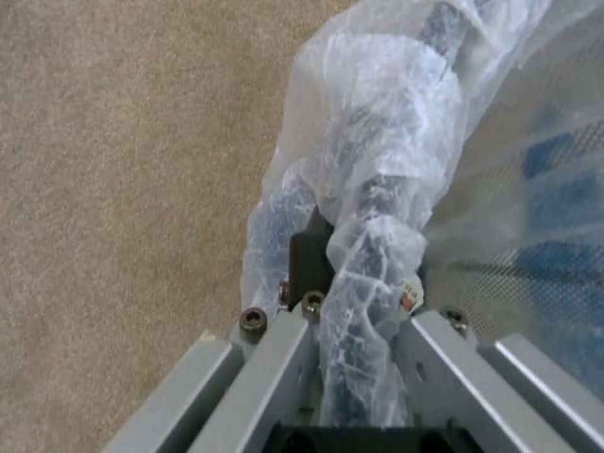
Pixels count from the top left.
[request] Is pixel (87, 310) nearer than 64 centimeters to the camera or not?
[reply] yes
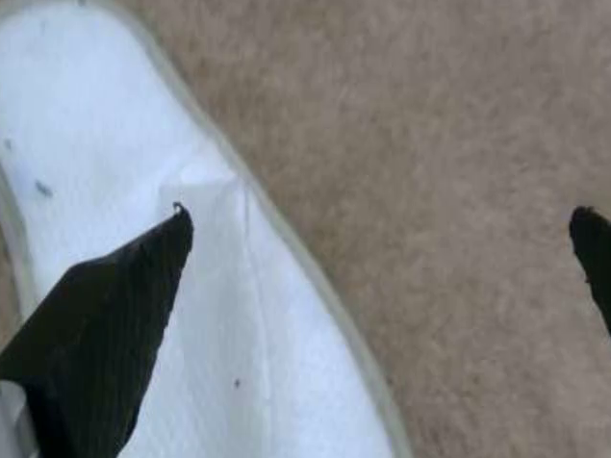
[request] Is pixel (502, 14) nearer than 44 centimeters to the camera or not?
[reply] yes
